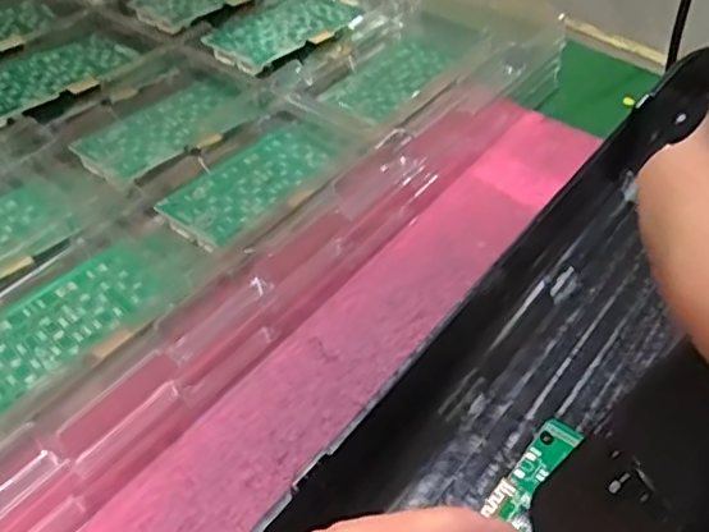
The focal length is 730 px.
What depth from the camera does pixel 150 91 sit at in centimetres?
41.5

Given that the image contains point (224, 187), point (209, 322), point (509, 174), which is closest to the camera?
point (209, 322)

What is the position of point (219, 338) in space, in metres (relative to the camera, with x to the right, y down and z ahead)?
(-0.056, 0.030, 0.304)

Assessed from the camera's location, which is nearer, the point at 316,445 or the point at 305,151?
the point at 316,445

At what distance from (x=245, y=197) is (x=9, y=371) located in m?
0.128

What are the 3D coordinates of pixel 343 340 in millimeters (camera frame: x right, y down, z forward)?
(-5, 33, 318)

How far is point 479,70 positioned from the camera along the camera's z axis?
0.395m

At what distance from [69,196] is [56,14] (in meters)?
0.162

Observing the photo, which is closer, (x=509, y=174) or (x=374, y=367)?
(x=374, y=367)

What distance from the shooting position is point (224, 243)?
324 mm

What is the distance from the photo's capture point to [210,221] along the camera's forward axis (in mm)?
332

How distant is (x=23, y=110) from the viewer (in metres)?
0.374

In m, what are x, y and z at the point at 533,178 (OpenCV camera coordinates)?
(0.095, -0.047, 0.386)

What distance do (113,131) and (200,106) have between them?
0.163ft

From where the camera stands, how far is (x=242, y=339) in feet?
1.014

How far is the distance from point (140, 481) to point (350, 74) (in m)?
0.251

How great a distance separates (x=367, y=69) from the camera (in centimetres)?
42.1

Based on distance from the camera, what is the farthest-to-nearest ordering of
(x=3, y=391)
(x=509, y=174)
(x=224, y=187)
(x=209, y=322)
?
(x=509, y=174) → (x=224, y=187) → (x=209, y=322) → (x=3, y=391)

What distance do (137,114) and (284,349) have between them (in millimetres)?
167

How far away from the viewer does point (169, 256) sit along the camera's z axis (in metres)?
0.323

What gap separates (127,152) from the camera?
36.9 centimetres

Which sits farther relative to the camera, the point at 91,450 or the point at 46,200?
the point at 46,200

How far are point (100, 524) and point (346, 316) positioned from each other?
0.130 m
